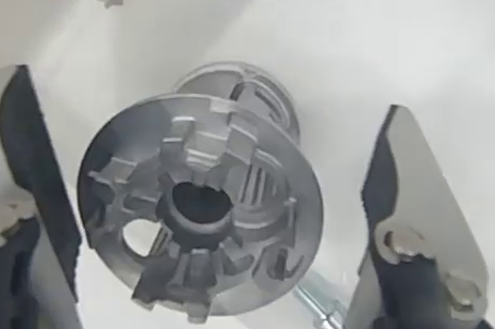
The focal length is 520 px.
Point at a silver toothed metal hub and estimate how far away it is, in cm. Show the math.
Pixel: (202, 204)
Endpoints: (166, 94), (233, 314)
Span in the image = √((233 − 166)² + (314 − 94)²) = 230 px
Real span ≈ 5.7 cm
Distance = focal length × real span ÷ span in the image = 520 × 5.7 ÷ 230 = 12.9 cm
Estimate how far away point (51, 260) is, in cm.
9.5
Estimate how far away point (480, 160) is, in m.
0.17
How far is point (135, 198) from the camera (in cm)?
12.6
